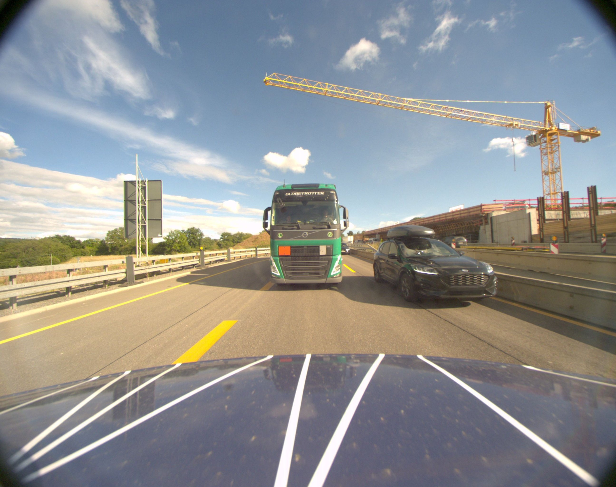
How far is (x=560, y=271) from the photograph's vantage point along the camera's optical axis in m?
8.05

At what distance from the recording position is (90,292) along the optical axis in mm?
8117

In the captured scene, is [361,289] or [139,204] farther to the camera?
[139,204]

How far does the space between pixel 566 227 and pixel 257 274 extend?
2910 centimetres

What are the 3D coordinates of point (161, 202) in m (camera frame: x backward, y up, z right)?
(-11.15, 2.26, -7.61)

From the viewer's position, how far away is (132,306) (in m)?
6.49

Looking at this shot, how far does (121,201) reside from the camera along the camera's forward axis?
436 inches

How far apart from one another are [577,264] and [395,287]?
22.3 ft

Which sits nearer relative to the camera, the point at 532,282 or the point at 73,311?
the point at 73,311

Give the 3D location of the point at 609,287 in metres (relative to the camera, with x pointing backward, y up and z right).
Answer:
(-6.37, -1.23, 8.86)

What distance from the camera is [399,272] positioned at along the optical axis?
571 cm

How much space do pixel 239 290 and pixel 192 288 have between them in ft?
7.86

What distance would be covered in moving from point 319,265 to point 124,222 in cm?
1092

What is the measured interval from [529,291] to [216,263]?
755 inches

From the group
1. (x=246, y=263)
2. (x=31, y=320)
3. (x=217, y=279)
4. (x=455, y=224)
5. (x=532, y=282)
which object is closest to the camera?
(x=31, y=320)

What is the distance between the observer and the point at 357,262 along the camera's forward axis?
687 inches

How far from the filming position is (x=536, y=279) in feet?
27.0

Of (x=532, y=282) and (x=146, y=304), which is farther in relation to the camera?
(x=532, y=282)

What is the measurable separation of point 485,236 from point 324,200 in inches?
1339

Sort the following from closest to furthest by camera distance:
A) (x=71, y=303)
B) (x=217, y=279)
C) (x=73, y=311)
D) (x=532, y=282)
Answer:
(x=73, y=311)
(x=71, y=303)
(x=532, y=282)
(x=217, y=279)

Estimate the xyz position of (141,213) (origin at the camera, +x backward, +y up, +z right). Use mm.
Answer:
(-11172, 1669, -8643)

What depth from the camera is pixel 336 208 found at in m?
7.46

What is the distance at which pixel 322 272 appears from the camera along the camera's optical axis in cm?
727
